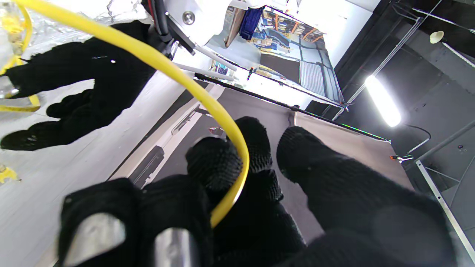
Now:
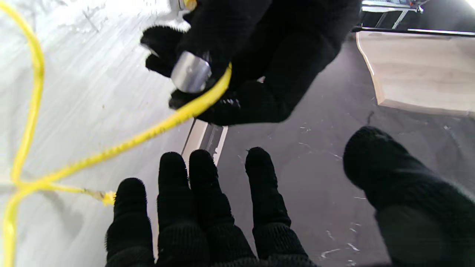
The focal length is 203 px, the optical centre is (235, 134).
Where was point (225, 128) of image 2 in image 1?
[165, 158]
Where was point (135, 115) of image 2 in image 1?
hidden
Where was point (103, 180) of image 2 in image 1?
[30, 165]
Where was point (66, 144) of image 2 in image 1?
[15, 123]
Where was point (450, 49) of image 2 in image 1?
[356, 141]
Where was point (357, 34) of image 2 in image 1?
[295, 113]
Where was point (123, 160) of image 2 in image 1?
[55, 154]
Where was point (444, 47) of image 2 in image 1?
[352, 139]
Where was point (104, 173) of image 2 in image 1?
[34, 159]
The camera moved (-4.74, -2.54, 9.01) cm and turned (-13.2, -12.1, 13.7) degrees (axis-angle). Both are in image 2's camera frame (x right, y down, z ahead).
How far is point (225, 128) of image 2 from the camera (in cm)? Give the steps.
Match in image 1: (165, 158)
Lens distortion: small
With the camera's turn undone = (165, 158) rotated by (13.2, 12.1, -13.7) degrees = (212, 121)
Parallax in x = 212 − 225 = -13 px
Pixels from centre = 212 − 235 = -23 px
Depth = (focal length × move right − pixels from centre × move ahead) / parallax = (203 × (-4.74) − (-23) × 9.01) / (-13) = (-962.22 − (-207.23)) / (-13) = -754.99 / (-13) = 58.1 cm
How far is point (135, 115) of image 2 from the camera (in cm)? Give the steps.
Match in image 1: hidden, so can't triangulate
Estimated depth ≈ 29.2 cm
